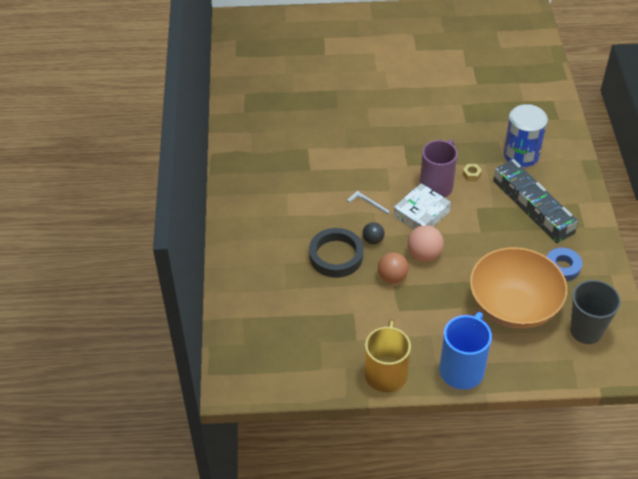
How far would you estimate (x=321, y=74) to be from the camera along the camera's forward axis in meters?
2.308

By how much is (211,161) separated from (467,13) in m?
0.736

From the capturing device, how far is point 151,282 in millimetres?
3072

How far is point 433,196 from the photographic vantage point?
2032 mm

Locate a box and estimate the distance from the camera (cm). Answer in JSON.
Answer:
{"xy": [535, 201], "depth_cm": 200.6}

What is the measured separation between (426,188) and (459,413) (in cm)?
93.7

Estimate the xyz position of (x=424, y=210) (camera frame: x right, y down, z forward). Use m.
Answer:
(0.201, -0.056, 2.008)

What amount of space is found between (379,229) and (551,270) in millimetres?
324

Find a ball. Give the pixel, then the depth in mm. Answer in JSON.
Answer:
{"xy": [393, 267], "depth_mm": 1890}

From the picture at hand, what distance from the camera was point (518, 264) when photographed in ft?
6.297

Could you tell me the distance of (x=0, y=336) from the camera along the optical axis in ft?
9.689

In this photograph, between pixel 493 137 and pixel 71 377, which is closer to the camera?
pixel 493 137

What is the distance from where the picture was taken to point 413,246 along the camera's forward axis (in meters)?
1.928

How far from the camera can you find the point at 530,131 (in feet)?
6.681

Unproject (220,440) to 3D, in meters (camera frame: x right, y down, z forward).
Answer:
(-0.203, 0.416, 2.173)

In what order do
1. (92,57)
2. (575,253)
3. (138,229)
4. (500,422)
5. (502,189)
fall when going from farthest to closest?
(92,57) > (138,229) > (500,422) > (502,189) > (575,253)

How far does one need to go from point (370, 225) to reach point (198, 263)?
338mm

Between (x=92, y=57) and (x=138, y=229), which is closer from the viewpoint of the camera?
(x=138, y=229)

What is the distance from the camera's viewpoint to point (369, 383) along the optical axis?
70.34 inches
